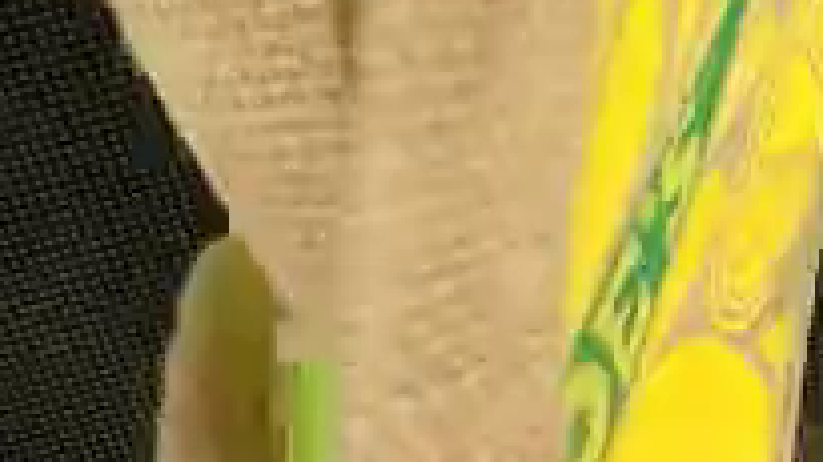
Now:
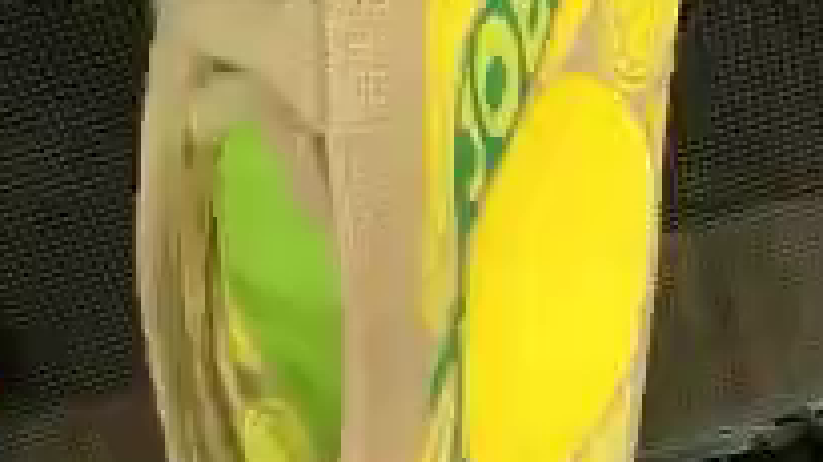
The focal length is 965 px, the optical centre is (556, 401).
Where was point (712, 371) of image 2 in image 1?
out of view
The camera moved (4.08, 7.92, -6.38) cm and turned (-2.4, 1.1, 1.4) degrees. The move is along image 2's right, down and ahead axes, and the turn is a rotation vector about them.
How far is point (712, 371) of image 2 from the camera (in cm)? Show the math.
Match in image 1: out of view, so can't triangulate
Depth ≈ 52.3 cm
